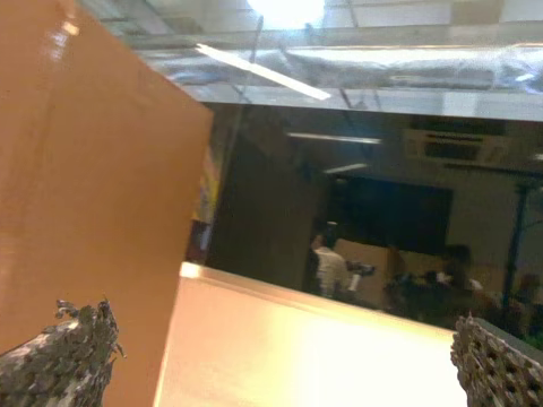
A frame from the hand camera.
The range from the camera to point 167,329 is 0.883 m.
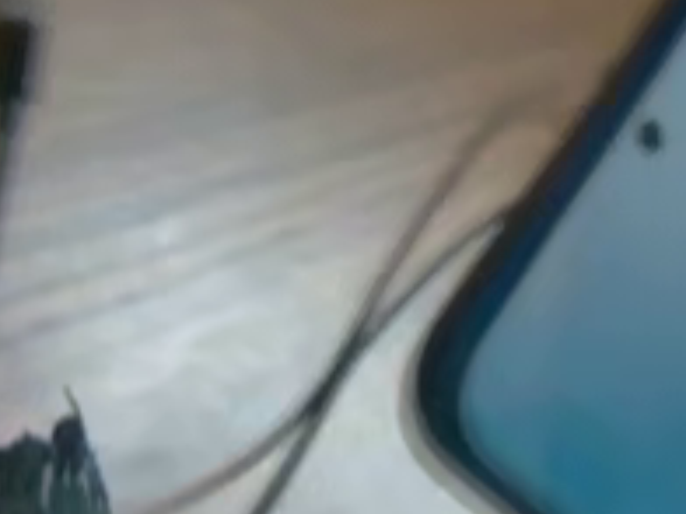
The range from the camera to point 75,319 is 0.310 m.
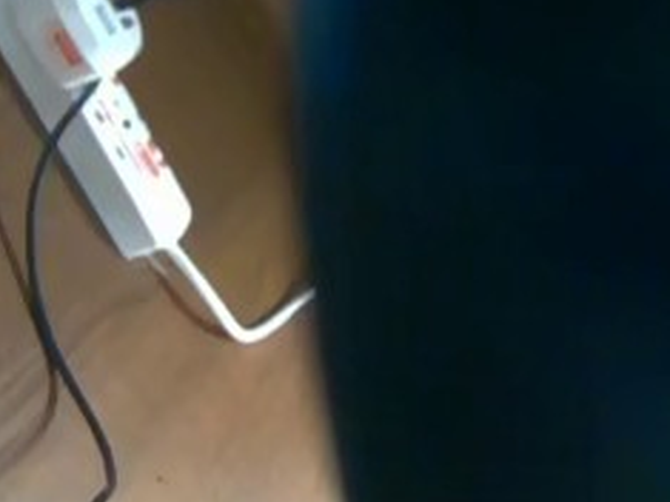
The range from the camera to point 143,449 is 0.545 m.
